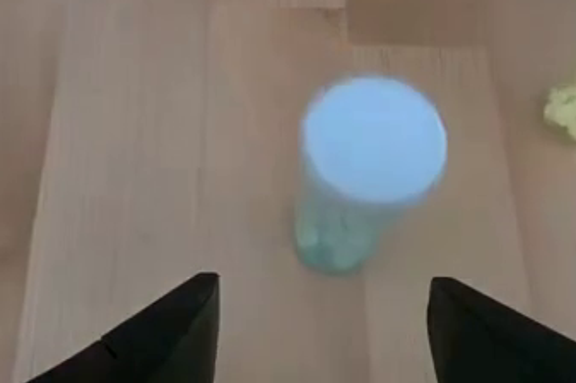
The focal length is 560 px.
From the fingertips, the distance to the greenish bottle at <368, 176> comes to 2.8 centimeters.
